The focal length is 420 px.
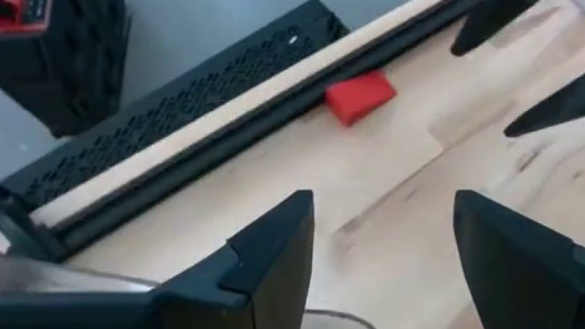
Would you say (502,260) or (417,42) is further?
(417,42)

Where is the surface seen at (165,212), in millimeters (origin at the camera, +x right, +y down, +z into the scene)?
(-93, 35, 330)

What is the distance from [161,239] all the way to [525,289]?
0.948 feet

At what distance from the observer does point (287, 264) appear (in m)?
0.084

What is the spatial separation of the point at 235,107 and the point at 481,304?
0.950 ft

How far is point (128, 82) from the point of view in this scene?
1.351 metres

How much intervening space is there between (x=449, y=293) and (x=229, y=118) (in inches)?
8.52

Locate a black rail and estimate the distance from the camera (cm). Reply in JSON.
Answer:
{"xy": [199, 169], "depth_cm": 33.1}

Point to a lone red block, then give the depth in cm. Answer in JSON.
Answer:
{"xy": [359, 98], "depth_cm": 34.6}

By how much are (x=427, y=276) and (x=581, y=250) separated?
257 mm

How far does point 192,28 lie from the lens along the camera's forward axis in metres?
1.429

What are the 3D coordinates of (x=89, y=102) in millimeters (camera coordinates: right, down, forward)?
(-503, -157, 1111)

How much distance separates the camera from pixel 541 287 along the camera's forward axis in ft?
0.208

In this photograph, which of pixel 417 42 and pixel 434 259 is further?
pixel 417 42

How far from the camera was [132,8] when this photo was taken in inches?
57.23

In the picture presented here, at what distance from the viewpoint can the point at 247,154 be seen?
13.64 inches

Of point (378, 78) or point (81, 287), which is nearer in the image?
point (81, 287)

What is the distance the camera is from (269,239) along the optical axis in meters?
0.079

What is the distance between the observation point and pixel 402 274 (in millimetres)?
312
